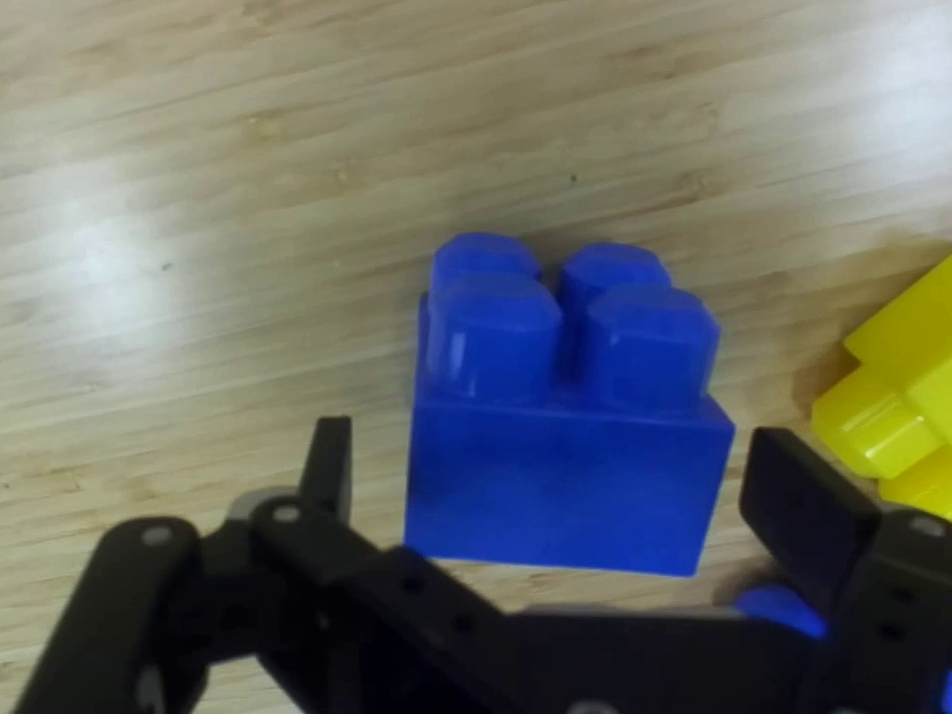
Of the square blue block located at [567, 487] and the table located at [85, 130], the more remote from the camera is the table.
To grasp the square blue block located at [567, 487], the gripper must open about 6.1cm.
